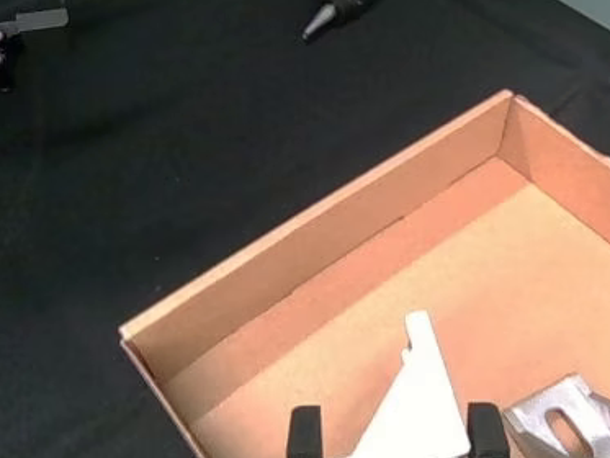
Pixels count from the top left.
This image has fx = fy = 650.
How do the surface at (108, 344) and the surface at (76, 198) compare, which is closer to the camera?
surface at (108, 344)
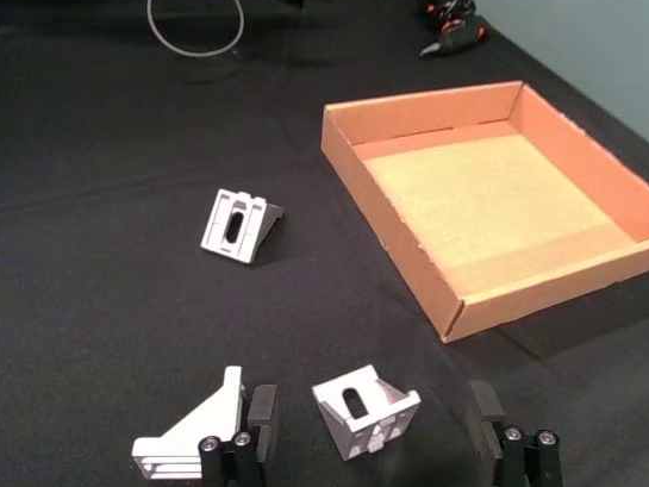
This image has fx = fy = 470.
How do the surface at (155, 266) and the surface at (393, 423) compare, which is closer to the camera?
surface at (393, 423)
